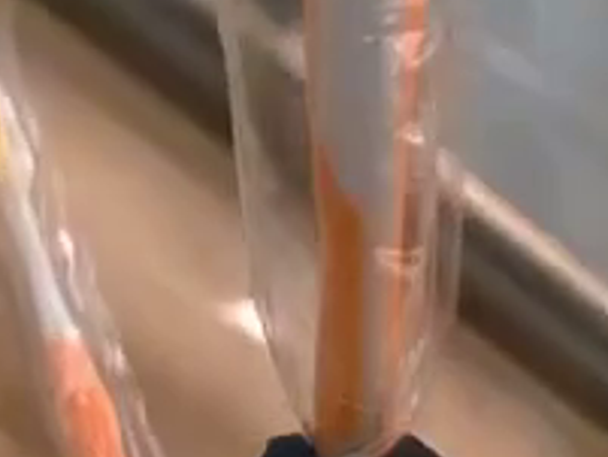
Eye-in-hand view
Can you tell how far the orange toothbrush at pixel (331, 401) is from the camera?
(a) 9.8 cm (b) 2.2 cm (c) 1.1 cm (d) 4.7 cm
a
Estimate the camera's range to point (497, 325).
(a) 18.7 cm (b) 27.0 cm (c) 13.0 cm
b
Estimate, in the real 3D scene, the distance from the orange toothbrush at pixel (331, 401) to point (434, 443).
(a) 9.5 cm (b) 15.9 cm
b
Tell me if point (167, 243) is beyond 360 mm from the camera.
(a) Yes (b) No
b
